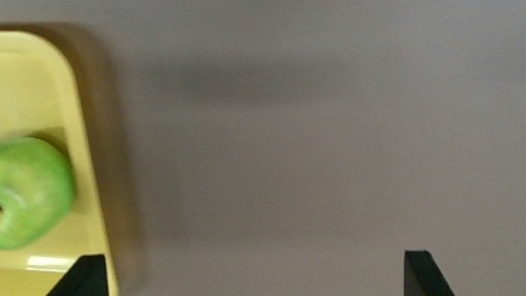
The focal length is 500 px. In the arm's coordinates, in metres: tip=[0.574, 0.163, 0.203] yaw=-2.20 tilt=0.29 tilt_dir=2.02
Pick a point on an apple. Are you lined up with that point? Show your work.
Apple: at (12, 194)
Going straight down, the gripper lands at: (312, 58)
Error right in the image ≈ -0.204 m
Error up in the image ≈ -0.085 m
Image right, in the arm's axes = (cos(yaw), sin(yaw)) = (cos(-2.20), sin(-2.20)) = (-0.589, -0.808)
Image up, in the arm's axes = (-sin(yaw), cos(yaw)) = (0.808, -0.589)
Move = error right * image right + error up * image up = -0.204 * (-0.589, -0.808) + (-0.085) * (0.808, -0.589) = (0.051, 0.215) m
New position = tip + move = (0.574, 0.163) + (0.051, 0.215) = (0.625, 0.378) m
Distance to move = sqrt(0.051^2 + 0.215^2) = 0.221 m
Lined up (within 0.02 m)? 0.221 >= 0.02, so no
